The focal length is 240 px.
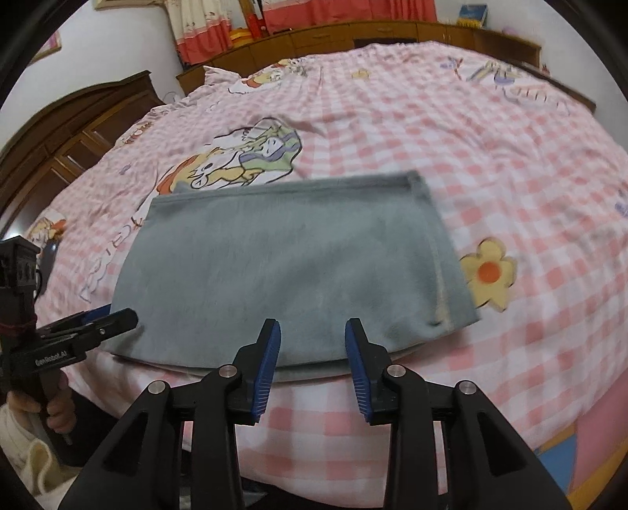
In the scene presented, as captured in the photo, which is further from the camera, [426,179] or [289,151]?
[289,151]

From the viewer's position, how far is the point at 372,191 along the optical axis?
0.187m

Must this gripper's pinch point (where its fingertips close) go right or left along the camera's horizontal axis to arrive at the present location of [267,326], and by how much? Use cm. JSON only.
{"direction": "left", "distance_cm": 2.2}

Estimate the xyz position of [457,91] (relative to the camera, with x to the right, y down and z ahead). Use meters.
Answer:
(0.273, -0.329, 0.314)

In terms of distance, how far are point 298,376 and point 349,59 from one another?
80.7 cm

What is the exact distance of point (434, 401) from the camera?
6.4cm

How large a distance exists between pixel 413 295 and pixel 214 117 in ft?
2.032

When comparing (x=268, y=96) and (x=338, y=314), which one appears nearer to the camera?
(x=338, y=314)

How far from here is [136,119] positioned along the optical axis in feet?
3.470

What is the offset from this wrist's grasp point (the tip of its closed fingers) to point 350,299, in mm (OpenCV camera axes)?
(21, -14, 20)

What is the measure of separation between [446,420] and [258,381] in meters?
0.068

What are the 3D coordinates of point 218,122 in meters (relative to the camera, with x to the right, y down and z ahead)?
(-0.227, -0.332, 0.468)

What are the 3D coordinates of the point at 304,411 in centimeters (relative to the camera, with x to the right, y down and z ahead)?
(-0.6, 9.1, 12.9)

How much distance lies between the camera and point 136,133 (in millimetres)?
651

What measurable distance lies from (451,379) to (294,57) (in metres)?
2.388

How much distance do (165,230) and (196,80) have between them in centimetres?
245.7

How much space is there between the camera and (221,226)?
0.212 metres

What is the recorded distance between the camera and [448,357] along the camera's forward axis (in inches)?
4.78

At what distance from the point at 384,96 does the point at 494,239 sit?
34.7cm

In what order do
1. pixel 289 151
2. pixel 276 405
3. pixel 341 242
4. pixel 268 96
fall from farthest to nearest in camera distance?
pixel 268 96 > pixel 289 151 > pixel 341 242 > pixel 276 405

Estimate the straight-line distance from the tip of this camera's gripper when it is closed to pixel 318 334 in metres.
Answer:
0.015

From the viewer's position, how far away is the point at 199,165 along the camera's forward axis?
0.341m

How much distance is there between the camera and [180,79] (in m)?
1.599

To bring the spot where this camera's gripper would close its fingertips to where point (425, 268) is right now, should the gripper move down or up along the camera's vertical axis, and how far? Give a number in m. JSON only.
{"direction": "up", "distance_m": 0.034}

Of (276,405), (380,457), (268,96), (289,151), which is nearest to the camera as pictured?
(380,457)

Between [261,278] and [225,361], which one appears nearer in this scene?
[225,361]

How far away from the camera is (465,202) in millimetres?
171
